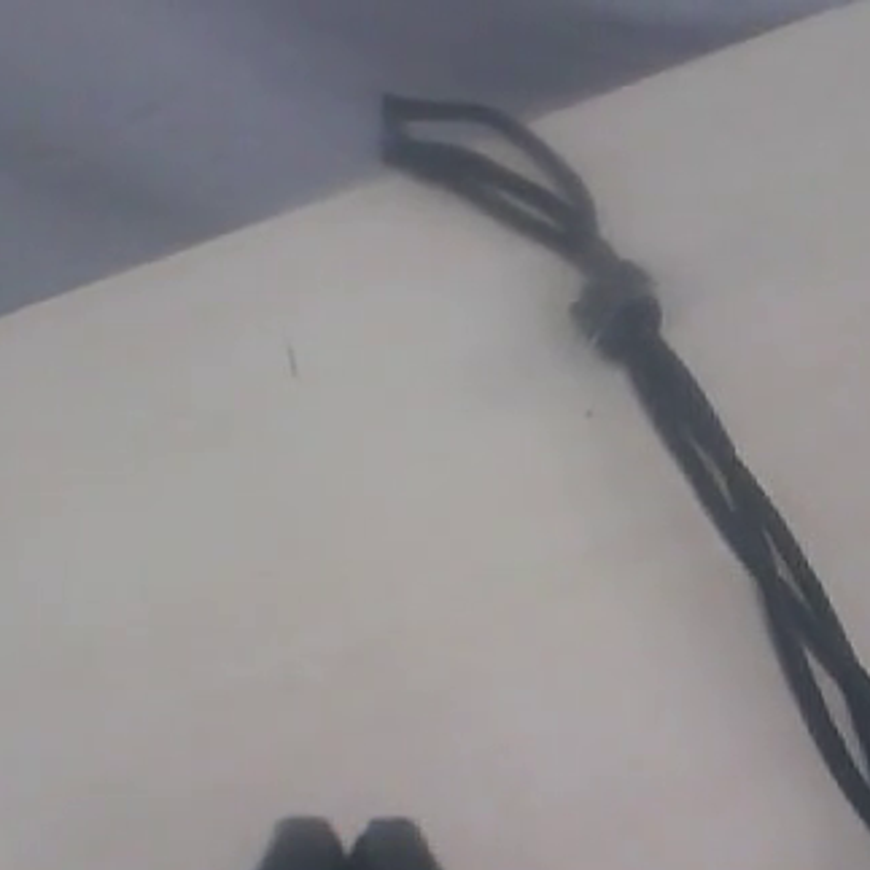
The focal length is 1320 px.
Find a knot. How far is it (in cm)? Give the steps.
Pixel: (618, 308)
Edge pixels: (583, 331), (643, 270)
Apparent size = √((643 − 583)² + (331 − 270)²) = 86 px
Physical size ≈ 3.4 cm
Depth = focal length × physical size ÷ apparent size = 1320 × 3.4 ÷ 86 = 52.2 cm
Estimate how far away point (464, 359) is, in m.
0.516
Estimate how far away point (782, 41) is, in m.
0.597
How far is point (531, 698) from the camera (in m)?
0.425
